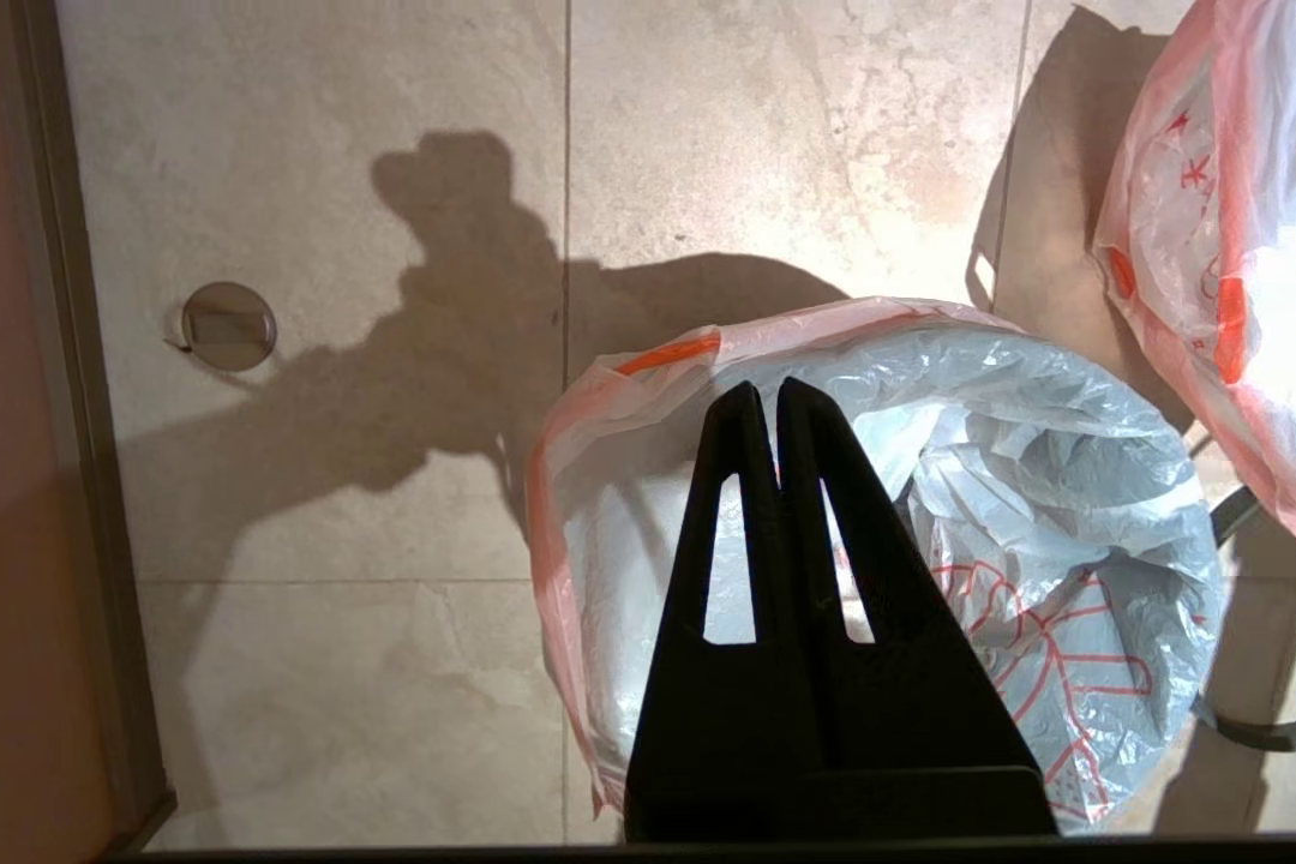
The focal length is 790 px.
What width must the gripper clear to close on the round door stop at [227, 316] (centimeters)? Number only.
6.3
Is the trash bag at [1043, 568] or the round door stop at [227, 316] the nearer one?
trash bag
